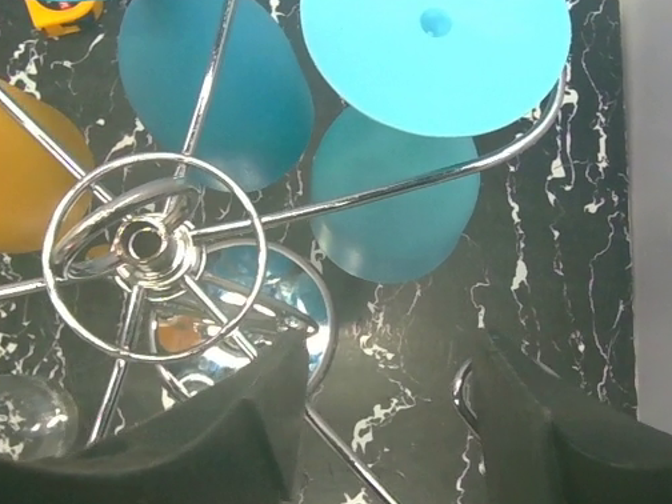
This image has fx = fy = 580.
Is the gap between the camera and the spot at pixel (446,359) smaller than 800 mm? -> Yes.
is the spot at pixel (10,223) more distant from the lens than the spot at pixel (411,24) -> Yes.
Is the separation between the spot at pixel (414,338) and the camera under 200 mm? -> No.
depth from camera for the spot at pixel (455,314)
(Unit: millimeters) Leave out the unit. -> 490
